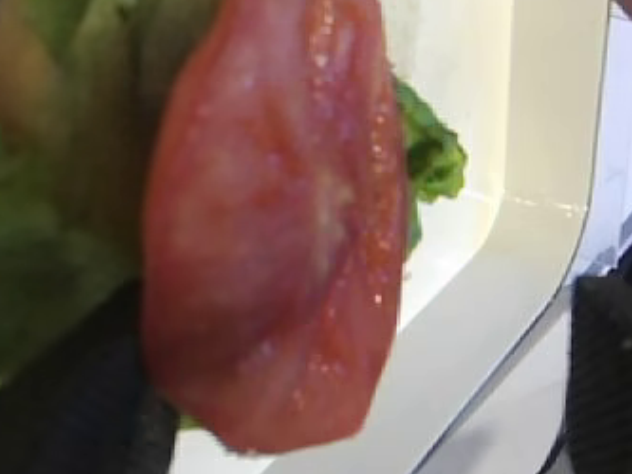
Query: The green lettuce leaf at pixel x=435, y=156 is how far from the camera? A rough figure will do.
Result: 154 mm
